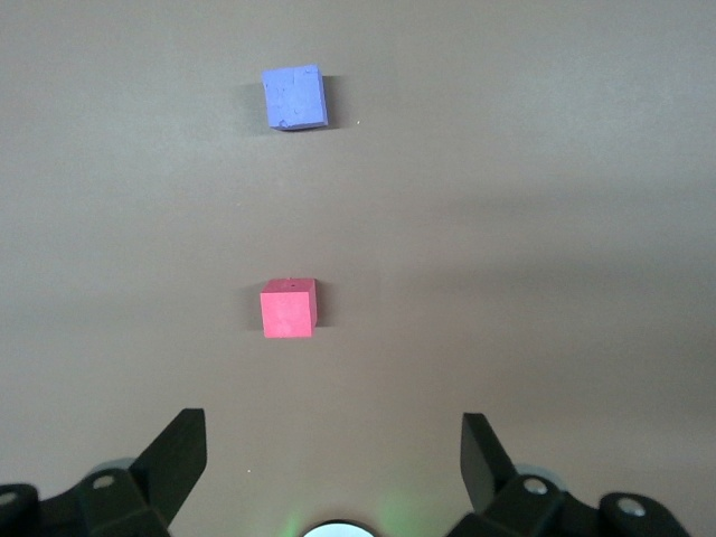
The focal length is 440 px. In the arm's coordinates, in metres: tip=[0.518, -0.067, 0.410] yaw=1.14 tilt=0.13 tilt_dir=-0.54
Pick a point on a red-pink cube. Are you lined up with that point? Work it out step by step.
Red-pink cube: pixel (289, 308)
Where the gripper would land: (358, 252)
Error right in the picture ≈ -0.084 m
Error up in the picture ≈ -0.059 m
Picture right, in the arm's axes = (cos(yaw), sin(yaw)) = (cos(1.14), sin(1.14)) = (0.418, 0.909)
Picture up, in the arm's axes = (-sin(yaw), cos(yaw)) = (-0.909, 0.418)
Move = error right × picture right + error up × picture up = -0.084 × (0.418, 0.909) + (-0.059) × (-0.909, 0.418) = (0.019, -0.101) m
Target = tip + move = (0.518, -0.067) + (0.019, -0.101) = (0.537, -0.168) m
Length of the move = √(0.019² + (-0.101)²) = 0.103 m
Lined up (within 0.02 m)? 0.103 ≥ 0.02, so no
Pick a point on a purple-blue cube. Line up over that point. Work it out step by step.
Purple-blue cube: pixel (294, 99)
Where the gripper would land: (358, 252)
Error right in the picture ≈ -0.065 m
Error up in the picture ≈ 0.182 m
Picture right, in the arm's axes = (cos(yaw), sin(yaw)) = (cos(1.14), sin(1.14)) = (0.418, 0.909)
Picture up, in the arm's axes = (-sin(yaw), cos(yaw)) = (-0.909, 0.418)
Move = error right × picture right + error up × picture up = -0.065 × (0.418, 0.909) + 0.182 × (-0.909, 0.418) = (-0.193, 0.017) m
Target = tip + move = (0.518, -0.067) + (-0.193, 0.017) = (0.325, -0.050) m
Length of the move = √((-0.193)² + 0.017²) = 0.194 m
Lined up already (within 0.02 m)? 0.194 ≥ 0.02, so no
